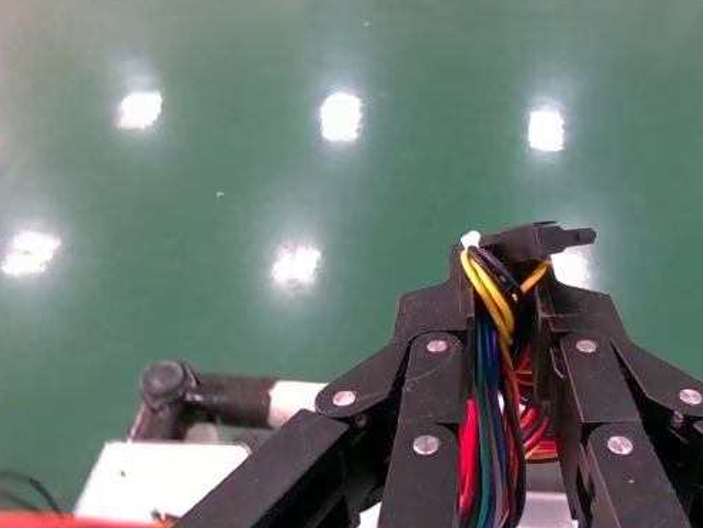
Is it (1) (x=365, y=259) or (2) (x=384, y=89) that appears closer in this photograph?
(1) (x=365, y=259)

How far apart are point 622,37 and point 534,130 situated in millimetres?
781

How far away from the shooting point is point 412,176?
1.834 meters

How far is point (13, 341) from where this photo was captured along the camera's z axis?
150.0 cm

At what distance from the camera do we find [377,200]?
5.806 ft

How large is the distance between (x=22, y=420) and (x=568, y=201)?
140.1 cm

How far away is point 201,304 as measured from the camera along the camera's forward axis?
5.063 feet

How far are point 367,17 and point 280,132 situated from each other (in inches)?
32.50

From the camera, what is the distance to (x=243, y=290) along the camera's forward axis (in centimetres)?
156.9

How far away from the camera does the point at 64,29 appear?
252.4 centimetres

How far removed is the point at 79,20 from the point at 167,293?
1.535 m

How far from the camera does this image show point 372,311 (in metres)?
1.493

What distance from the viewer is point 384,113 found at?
205.9cm

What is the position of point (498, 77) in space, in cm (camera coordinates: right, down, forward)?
(53.1, -67.2, 218.6)

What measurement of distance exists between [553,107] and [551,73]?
23.1 cm

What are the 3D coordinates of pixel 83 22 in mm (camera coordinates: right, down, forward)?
(-1003, -923, 2559)

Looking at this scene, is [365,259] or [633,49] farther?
[633,49]

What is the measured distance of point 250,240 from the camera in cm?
168.9

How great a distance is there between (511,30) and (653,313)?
4.801 feet

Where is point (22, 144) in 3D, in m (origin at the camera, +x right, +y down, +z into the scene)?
(-0.960, -0.354, 2.023)

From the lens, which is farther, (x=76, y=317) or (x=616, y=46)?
(x=616, y=46)
